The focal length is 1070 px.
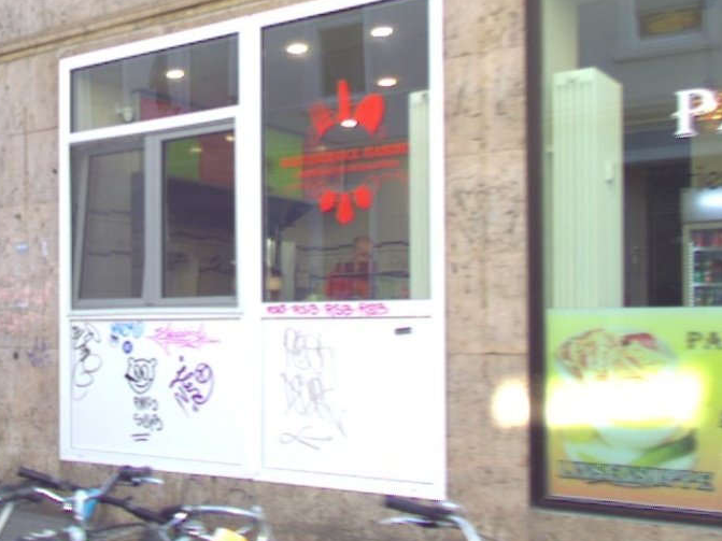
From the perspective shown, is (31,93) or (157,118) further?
(31,93)

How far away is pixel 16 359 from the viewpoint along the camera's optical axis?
751cm

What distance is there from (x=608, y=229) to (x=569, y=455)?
112 cm

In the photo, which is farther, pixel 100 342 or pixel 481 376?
pixel 100 342

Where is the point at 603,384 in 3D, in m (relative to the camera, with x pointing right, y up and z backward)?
(1.13, -0.55, -5.71)

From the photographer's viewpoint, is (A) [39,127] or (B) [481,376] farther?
(A) [39,127]

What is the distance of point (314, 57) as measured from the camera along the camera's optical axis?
751 cm

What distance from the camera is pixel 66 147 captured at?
7310 mm

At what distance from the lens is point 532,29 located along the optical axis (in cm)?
585

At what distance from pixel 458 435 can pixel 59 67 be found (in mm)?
3732

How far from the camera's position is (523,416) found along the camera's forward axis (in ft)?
18.9

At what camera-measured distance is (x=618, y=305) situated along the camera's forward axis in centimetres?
564

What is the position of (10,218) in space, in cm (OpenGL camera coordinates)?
(-255, 38, -757)

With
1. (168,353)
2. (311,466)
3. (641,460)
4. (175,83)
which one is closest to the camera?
(641,460)

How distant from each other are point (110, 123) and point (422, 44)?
88.9 inches

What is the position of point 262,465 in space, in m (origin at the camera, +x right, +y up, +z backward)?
(-0.59, -1.13, -6.45)

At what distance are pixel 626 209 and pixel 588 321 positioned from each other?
0.74 metres

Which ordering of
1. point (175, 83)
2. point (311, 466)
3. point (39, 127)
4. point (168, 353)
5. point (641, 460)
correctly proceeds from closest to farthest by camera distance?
point (641, 460) < point (311, 466) < point (168, 353) < point (39, 127) < point (175, 83)

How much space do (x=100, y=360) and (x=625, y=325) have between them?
3339 millimetres

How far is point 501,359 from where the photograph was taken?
5.84m

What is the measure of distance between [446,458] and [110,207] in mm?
2970

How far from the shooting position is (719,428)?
542cm

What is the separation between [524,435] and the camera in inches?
227
